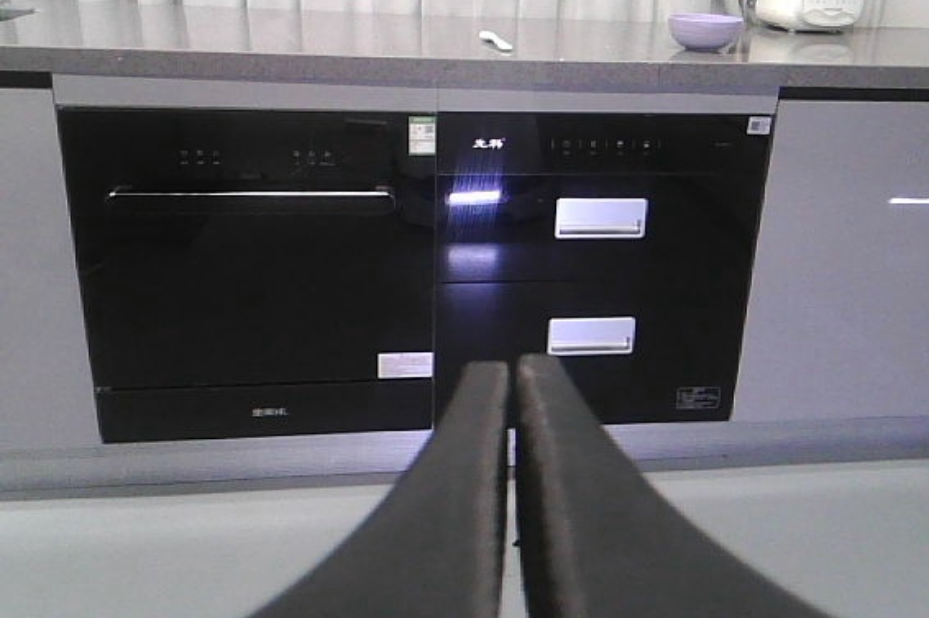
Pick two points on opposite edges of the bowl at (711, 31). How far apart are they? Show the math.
Real span: about 12.4 cm
Endpoints: (672, 31), (741, 31)
Span in the image = 741 - 672 = 69 px
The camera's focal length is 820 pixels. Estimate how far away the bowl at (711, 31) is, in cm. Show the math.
Depth = focal length * real span / span in the image = 820 * 12.4 / 69 = 147.4 cm
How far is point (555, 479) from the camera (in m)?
0.081
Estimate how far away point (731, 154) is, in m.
1.389
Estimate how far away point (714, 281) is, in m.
1.474
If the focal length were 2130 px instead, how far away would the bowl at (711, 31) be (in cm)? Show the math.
Depth = focal length * real span / span in the image = 2130 * 12.4 / 69 = 382.8 cm
